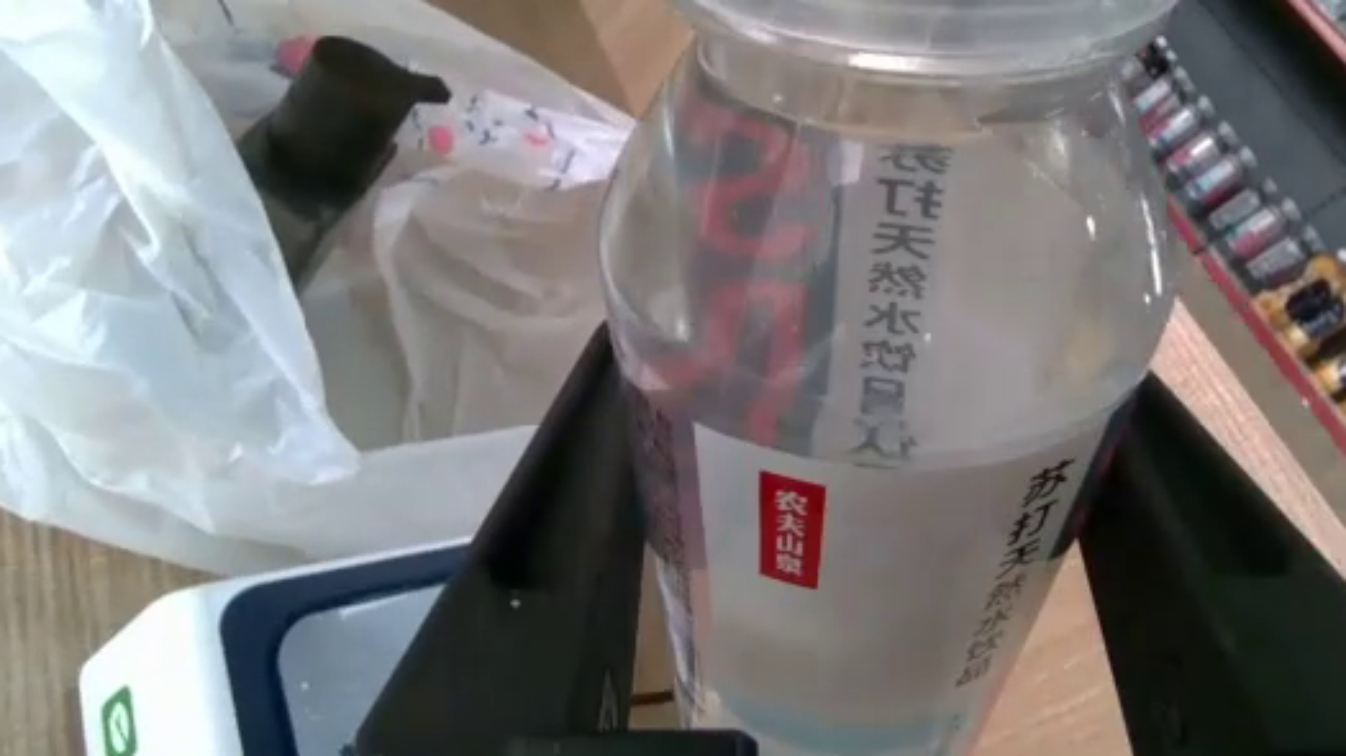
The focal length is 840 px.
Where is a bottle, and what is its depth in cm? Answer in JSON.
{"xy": [883, 211], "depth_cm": 7.2}
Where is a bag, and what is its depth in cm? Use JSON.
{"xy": [244, 429], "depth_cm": 22.4}
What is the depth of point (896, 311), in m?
0.074
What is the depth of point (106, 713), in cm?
21.1
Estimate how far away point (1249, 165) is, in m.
1.794
